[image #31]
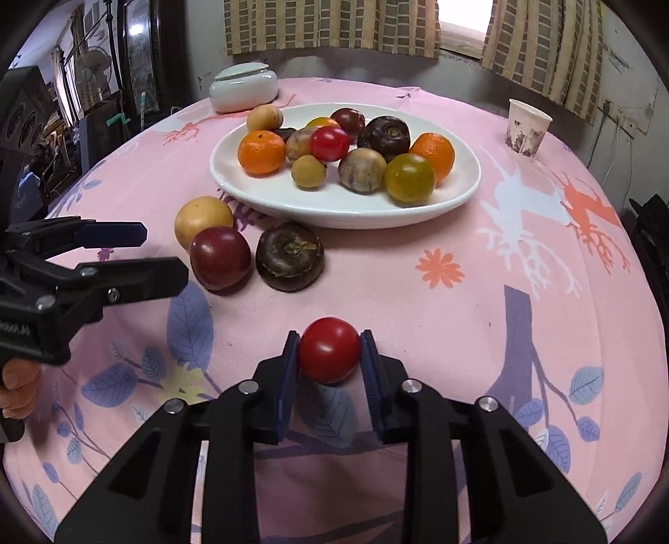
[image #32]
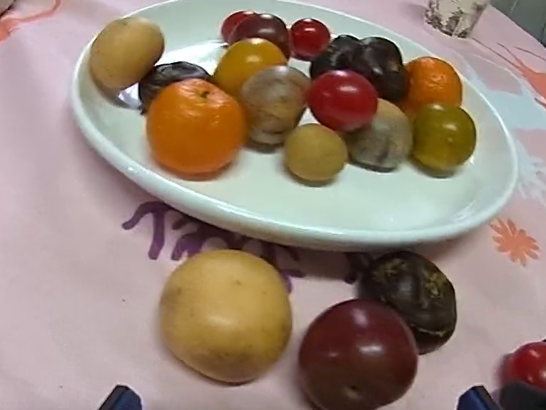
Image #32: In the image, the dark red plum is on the right.
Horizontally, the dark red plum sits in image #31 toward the left.
